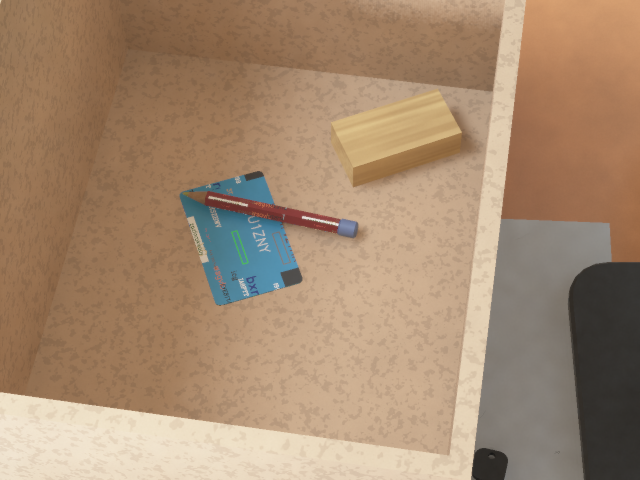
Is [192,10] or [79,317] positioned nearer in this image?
[79,317]

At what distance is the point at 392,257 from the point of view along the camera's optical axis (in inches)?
35.50

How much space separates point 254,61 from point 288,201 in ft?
0.368

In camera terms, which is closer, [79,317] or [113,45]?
[79,317]

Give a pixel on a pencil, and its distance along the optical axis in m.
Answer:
(276, 213), 0.909 m

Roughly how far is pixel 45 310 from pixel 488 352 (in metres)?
0.258

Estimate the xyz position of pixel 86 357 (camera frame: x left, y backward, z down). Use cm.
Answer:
(13.5, -86.7, 6.8)

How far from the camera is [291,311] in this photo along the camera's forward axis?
2.894ft

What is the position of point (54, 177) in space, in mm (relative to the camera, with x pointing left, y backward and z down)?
(152, -859, -36)

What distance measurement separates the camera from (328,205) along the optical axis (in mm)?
923

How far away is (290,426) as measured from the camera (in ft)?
2.760

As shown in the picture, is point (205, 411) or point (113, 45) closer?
point (205, 411)

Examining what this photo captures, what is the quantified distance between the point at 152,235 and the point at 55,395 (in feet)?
0.389

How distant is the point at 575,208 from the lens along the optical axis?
924 millimetres

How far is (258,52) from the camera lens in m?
0.975

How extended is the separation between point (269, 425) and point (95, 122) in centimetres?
22.8

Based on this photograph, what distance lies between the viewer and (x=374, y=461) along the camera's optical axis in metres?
0.593

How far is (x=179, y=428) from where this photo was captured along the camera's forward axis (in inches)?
23.69
